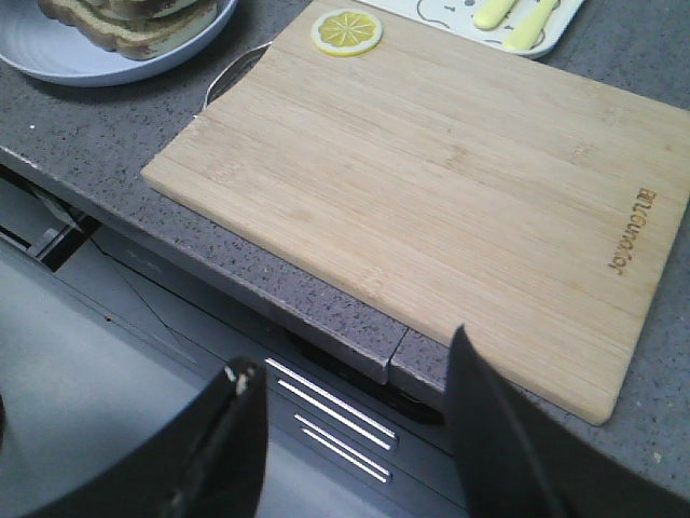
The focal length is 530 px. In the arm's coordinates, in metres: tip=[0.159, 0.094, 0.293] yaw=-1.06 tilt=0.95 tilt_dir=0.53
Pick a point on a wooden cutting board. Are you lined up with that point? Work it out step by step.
Wooden cutting board: pixel (458, 180)
Going straight down, the gripper lands at: (371, 509)
Gap right in the picture ≈ 0.068 m
Gap up in the picture ≈ 0.196 m
Picture right, in the arm's axes = (cos(yaw), sin(yaw)) = (cos(-1.06), sin(-1.06)) = (0.489, -0.872)
Picture up, in the arm's axes = (-sin(yaw), cos(yaw)) = (0.872, 0.489)
Move = gap right × picture right + gap up × picture up = 0.068 × (0.489, -0.872) + 0.196 × (0.872, 0.489) = (0.204, 0.037) m
New position = tip + move = (0.159, 0.094) + (0.204, 0.037) = (0.363, 0.131) m
Distance to move = √(0.204² + 0.037²) = 0.207 m
Lined up (within 0.02 m)? 0.207 ≥ 0.02, so no
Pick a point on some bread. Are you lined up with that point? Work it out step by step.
Bread: pixel (135, 38)
Going straight down, the gripper lands at: (371, 509)
Gap right in the picture ≈ -0.176 m
Gap up in the picture ≈ 0.350 m
Picture right, in the arm's axes = (cos(yaw), sin(yaw)) = (cos(-1.06), sin(-1.06)) = (0.489, -0.872)
Picture up, in the arm's axes = (-sin(yaw), cos(yaw)) = (0.872, 0.489)
Move = gap right × picture right + gap up × picture up = -0.176 × (0.489, -0.872) + 0.350 × (0.872, 0.489) = (0.219, 0.325) m
New position = tip + move = (0.159, 0.094) + (0.219, 0.325) = (0.378, 0.419) m
Distance to move = √(0.219² + 0.325²) = 0.392 m
Lined up (within 0.02 m)? 0.392 ≥ 0.02, so no
